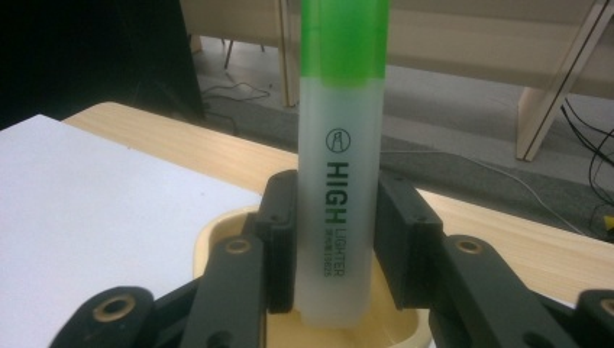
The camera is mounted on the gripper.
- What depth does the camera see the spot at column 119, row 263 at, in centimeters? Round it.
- Somewhere near 26 centimeters.
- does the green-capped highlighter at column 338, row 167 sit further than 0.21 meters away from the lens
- no
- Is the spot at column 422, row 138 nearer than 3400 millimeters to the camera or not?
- yes
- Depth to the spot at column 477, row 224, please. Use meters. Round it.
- The depth is 0.31 meters.
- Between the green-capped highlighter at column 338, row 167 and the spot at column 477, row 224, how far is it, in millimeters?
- 281 millimeters
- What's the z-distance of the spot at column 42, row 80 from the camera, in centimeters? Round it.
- It's 91 centimeters away.
